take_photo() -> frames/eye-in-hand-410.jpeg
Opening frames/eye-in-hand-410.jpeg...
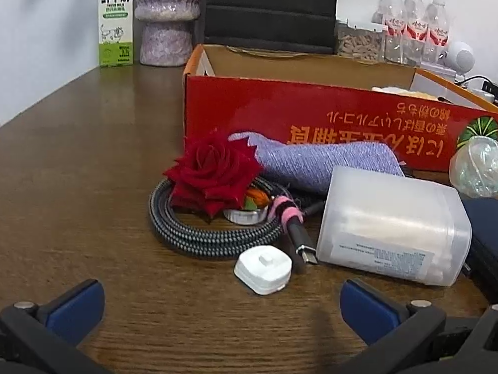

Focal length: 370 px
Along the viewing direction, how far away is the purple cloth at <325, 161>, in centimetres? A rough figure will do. It's roughly 24 cm from the lens.
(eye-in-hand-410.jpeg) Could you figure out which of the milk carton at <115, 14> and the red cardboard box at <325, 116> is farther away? I'd go with the milk carton.
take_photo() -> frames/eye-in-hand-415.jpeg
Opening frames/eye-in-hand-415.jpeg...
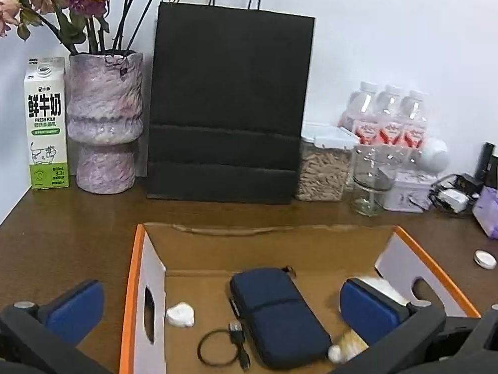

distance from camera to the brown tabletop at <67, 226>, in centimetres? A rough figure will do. Roughly 52 cm from the viewpoint.
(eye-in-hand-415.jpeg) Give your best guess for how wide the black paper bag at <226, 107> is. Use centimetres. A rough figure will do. Around 25 cm across.
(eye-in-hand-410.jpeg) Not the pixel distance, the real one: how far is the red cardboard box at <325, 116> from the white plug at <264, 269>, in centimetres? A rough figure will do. Roughly 16 cm.
